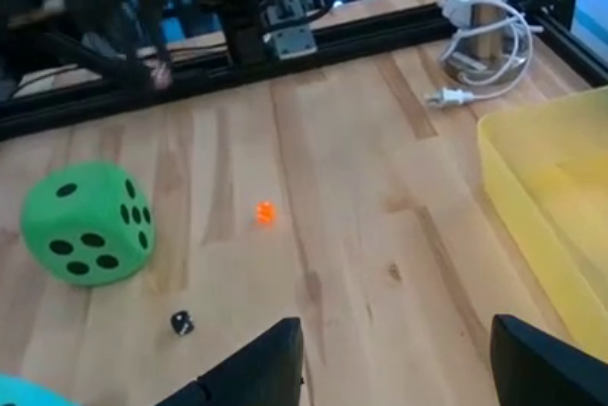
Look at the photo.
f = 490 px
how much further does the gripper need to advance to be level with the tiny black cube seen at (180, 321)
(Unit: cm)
24.0
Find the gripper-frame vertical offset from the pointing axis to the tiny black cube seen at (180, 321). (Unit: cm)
11.9 down
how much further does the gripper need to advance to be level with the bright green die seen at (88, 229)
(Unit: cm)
26.8
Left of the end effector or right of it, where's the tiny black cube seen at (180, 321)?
left
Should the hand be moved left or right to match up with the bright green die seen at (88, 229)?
left
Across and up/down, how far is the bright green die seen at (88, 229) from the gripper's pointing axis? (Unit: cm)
22.7 to the left; 5.3 down
